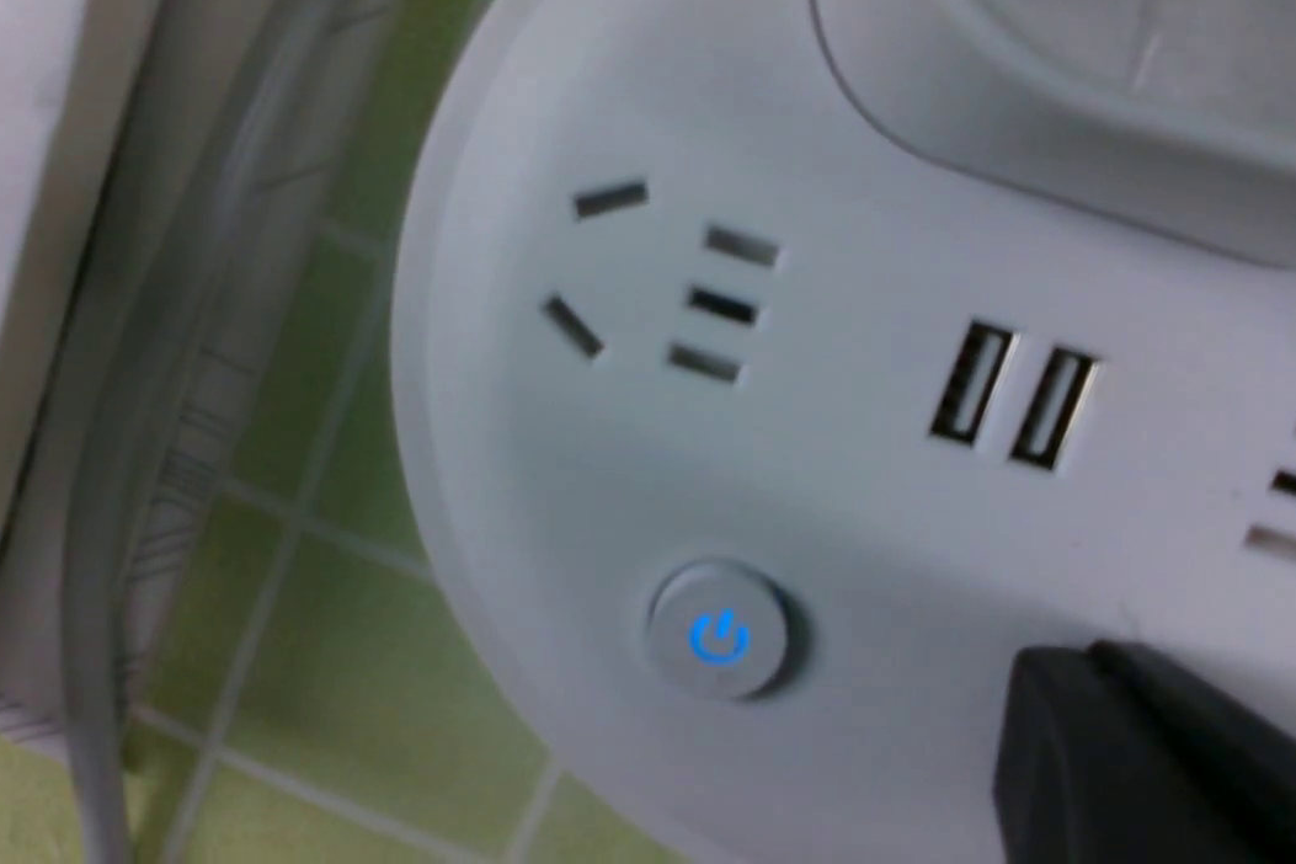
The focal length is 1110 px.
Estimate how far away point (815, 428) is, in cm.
11.7
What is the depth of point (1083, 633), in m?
0.120
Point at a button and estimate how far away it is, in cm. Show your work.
Position in the image: (718, 616)
Edge pixels: (646, 629), (787, 629)
Size in pixels = 787 - 646 = 141 px
Physical size ≈ 1.5 cm
Distance = focal length × physical size / size in pixels = 1110 × 1.5 / 141 = 11.8 cm
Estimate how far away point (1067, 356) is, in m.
0.114
